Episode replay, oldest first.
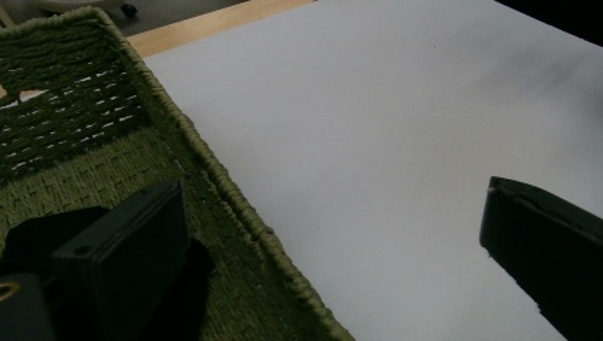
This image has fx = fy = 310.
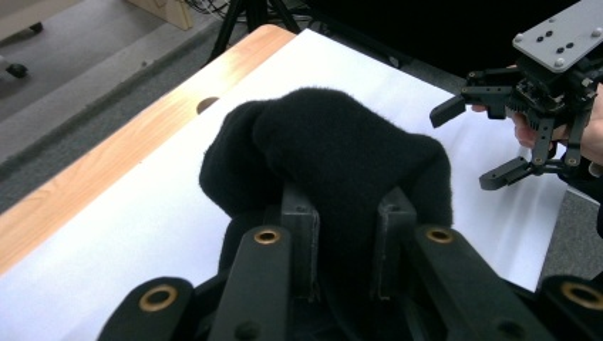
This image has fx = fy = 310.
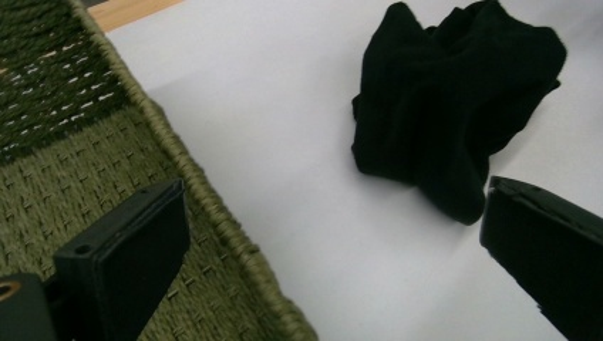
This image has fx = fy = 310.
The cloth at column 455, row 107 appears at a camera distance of 0.190 meters.
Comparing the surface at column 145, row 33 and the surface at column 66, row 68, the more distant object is the surface at column 145, row 33.
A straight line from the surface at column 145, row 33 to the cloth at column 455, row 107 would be 0.336 meters long.
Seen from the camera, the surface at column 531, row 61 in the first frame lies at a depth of 0.444 meters.
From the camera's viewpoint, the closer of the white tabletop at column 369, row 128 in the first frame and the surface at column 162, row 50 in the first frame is the white tabletop at column 369, row 128 in the first frame.
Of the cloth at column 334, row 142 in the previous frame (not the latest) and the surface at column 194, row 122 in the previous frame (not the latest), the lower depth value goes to the cloth at column 334, row 142 in the previous frame (not the latest).
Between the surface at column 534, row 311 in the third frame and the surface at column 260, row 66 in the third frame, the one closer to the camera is the surface at column 534, row 311 in the third frame.
